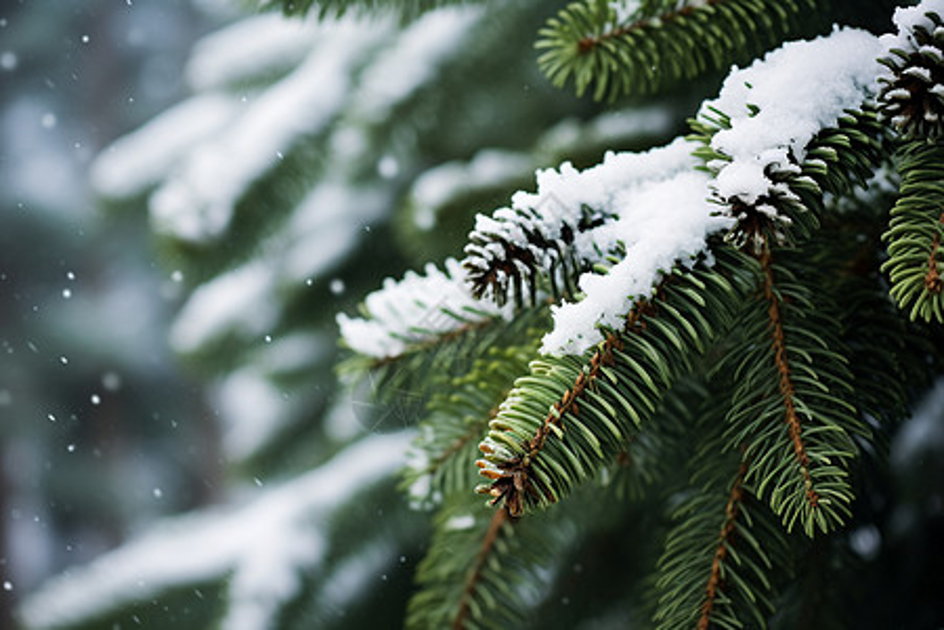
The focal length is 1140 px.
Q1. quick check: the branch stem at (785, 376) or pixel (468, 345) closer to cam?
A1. branch stem at (785, 376)

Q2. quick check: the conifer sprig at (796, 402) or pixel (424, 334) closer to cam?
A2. conifer sprig at (796, 402)

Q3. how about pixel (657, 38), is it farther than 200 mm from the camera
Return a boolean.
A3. true

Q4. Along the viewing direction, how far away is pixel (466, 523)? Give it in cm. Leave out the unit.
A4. 50.5

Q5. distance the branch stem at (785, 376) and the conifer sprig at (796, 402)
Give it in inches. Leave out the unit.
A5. 0.5

